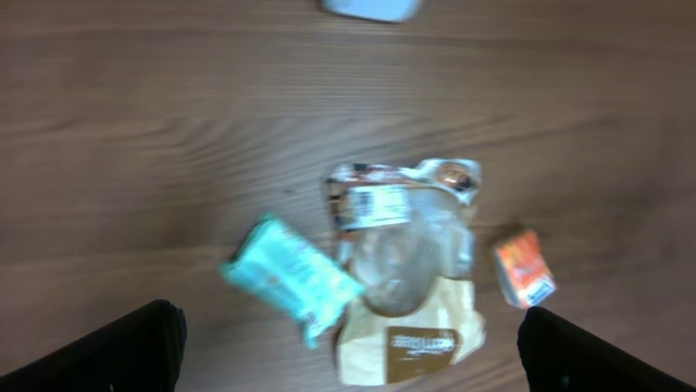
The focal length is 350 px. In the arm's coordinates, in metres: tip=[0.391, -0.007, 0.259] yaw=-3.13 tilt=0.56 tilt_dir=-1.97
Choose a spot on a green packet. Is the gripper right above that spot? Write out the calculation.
Green packet: pixel (281, 270)
Going straight down, the gripper lands at: (285, 246)
Offset right in the image: about -0.004 m
Offset up in the image: about -0.022 m
Image right, in the arm's axes = (cos(yaw), sin(yaw)) = (cos(-3.13), sin(-3.13)) = (-1.000, -0.012)
Image up, in the arm's axes = (-sin(yaw), cos(yaw)) = (0.012, -1.000)
Move = offset right * image right + offset up * image up = -0.004 * (-1.000, -0.012) + (-0.022) * (0.012, -1.000) = (0.004, 0.022) m
Target = tip + move = (0.391, -0.007) + (0.004, 0.022) = (0.395, 0.015) m
Length of the move = sqrt(0.004^2 + 0.022^2) = 0.022 m
Lined up (within 0.02 m)? 0.022 >= 0.02, so no
